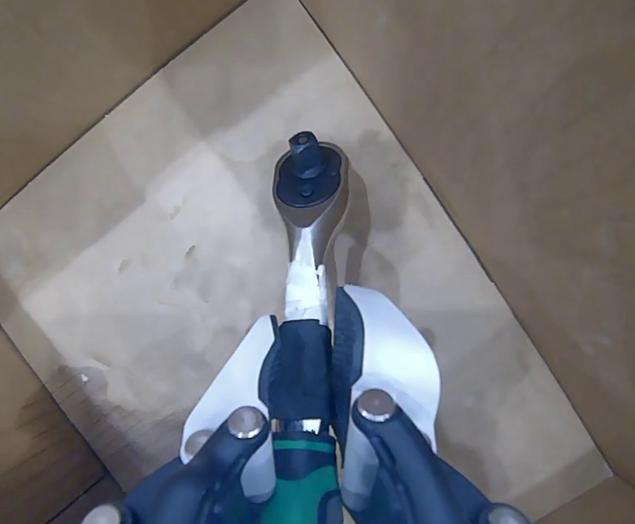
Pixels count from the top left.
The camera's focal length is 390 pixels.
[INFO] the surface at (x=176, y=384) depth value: 19.3 centimetres
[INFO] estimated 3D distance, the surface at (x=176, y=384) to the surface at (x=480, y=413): 15.2 centimetres
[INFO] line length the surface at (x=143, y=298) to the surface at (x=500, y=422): 18.6 centimetres
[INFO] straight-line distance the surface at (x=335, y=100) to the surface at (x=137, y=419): 18.4 centimetres
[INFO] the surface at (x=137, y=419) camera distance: 19.4 centimetres
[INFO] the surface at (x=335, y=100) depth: 18.7 centimetres
